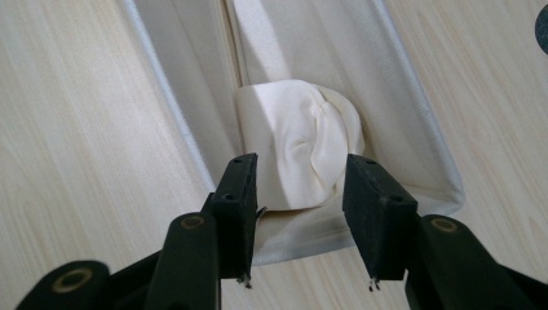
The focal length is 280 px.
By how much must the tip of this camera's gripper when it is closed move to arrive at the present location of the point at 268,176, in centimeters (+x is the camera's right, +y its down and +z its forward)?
(-1.2, 0.5, 6.4)

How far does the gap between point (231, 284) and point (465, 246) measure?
19.6 centimetres

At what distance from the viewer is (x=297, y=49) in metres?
0.213

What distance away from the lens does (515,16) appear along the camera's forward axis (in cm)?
21.3

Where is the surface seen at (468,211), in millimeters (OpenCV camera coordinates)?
(151, 43, 215)

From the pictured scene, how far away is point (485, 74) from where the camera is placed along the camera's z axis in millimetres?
214

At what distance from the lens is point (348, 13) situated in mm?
148

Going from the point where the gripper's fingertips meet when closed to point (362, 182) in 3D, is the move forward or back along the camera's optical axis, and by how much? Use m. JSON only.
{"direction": "back", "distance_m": 0.027}

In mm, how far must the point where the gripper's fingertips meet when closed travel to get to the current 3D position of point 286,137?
62

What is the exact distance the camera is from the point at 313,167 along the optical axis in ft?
0.575

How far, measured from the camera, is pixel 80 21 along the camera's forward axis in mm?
229

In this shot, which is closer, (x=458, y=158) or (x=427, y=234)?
(x=427, y=234)

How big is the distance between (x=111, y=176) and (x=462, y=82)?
28.7 centimetres

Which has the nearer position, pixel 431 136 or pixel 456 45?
pixel 431 136

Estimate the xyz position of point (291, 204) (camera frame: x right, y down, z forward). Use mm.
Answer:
(11, 29, 165)

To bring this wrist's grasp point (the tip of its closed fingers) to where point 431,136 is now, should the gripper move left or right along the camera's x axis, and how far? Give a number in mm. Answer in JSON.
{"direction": "right", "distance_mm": 59}

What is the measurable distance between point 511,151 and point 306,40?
0.178m

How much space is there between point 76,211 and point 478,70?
0.338 meters

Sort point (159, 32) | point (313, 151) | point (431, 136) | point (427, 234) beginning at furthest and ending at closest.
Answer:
point (313, 151), point (159, 32), point (431, 136), point (427, 234)

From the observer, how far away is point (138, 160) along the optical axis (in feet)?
0.739

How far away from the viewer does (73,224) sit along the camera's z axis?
227 millimetres

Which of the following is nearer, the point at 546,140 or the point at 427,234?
the point at 427,234

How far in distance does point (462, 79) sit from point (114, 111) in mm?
276

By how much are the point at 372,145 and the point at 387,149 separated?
0.064 ft

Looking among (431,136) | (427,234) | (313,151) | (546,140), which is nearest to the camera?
(427,234)

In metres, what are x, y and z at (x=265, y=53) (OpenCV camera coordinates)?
(-0.006, -0.079, 0.215)

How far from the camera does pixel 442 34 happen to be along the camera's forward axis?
21.6cm
